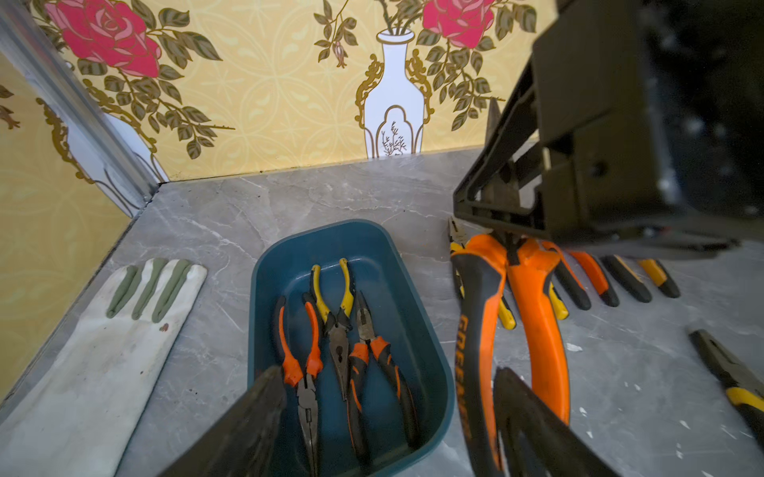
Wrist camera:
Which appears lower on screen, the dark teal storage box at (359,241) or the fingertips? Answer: the fingertips
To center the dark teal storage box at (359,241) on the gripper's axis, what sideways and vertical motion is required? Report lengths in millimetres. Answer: 34 left, 89 down
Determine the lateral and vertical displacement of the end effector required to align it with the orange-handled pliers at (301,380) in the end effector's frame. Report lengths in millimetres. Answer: 83 left, 156 down
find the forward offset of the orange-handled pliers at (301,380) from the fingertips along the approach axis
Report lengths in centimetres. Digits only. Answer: 11.2
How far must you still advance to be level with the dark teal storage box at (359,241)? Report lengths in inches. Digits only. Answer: 10.2
